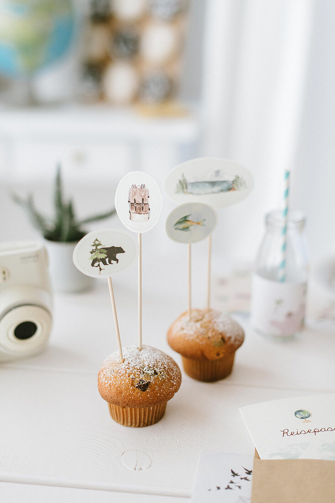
The longest visible dimension of the round paper topper at (209, 182) is 0.09 m.
Edge to edge, the cupcake topper at (139, 213) spans 0.04 m.
The estimated width of the glass milk bottle is 0.06 m.
The larger object between the cupcake topper at (139, 213) and the glass milk bottle turns out to be the cupcake topper.
A gripper closing on the muffin at (138, 385) needs an opening of about 0.07 m.
Of the cupcake topper at (139, 213) and the striped paper straw, the camera is closer to the cupcake topper.
